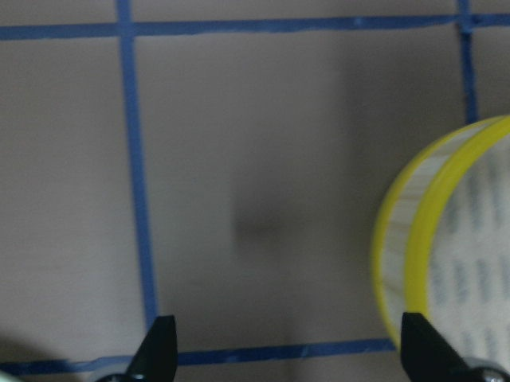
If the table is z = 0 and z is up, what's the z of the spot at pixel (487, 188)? Approximately 57 mm.
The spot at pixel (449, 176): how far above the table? Approximately 76 mm.
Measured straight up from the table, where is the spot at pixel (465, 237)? Approximately 56 mm.
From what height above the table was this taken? Approximately 279 mm.
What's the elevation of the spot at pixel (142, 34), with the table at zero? Approximately 0 mm.
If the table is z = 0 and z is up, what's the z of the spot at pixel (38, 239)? Approximately 0 mm.
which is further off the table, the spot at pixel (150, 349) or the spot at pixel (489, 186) The spot at pixel (150, 349).
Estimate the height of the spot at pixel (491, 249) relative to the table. Approximately 57 mm.
